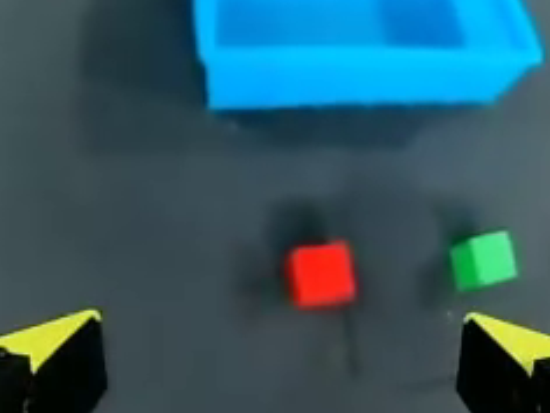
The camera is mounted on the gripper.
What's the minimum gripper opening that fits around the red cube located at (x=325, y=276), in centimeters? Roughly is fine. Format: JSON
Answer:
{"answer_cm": 4}
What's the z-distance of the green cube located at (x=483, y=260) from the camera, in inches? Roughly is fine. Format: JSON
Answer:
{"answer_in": 11}
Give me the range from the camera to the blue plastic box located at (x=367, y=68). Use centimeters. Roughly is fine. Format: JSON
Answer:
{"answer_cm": 30}
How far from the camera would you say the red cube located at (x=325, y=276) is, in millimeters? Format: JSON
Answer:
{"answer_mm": 263}
